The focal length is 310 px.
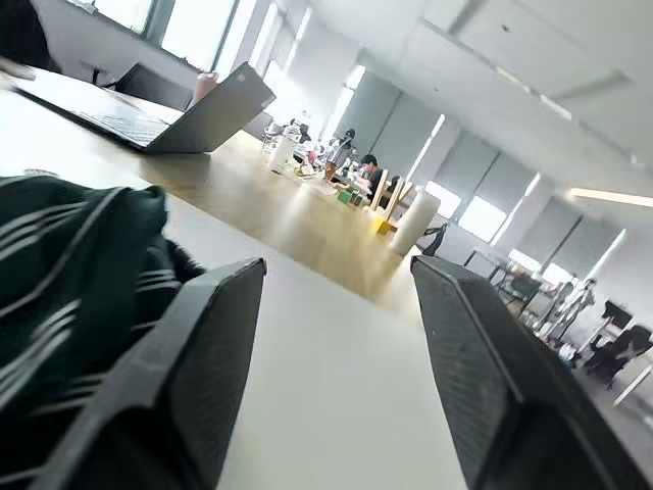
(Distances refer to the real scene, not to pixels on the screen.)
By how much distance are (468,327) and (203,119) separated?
0.658 m

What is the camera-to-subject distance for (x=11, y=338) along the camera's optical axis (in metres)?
0.093

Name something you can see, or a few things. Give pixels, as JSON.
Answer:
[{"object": "shirt", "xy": [71, 285]}]

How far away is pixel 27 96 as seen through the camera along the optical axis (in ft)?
1.567

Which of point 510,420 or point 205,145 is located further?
point 205,145

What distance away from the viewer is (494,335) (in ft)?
0.200

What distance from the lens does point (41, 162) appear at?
1.065ft

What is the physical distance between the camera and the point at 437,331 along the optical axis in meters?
0.082

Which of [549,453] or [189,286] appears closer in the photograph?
[549,453]

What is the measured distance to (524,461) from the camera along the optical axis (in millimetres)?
55

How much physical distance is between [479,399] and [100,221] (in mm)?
129

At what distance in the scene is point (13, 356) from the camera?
3.52 inches

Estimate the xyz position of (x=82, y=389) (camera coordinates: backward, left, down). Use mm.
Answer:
(-92, 74, 39)

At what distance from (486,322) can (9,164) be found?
0.417 metres

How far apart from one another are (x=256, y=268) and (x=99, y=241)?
5.9 centimetres

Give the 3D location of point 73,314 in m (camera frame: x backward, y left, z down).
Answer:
(-0.098, 0.081, 0.018)

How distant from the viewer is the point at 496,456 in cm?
5.9

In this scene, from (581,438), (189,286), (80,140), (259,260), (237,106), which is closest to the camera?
(581,438)
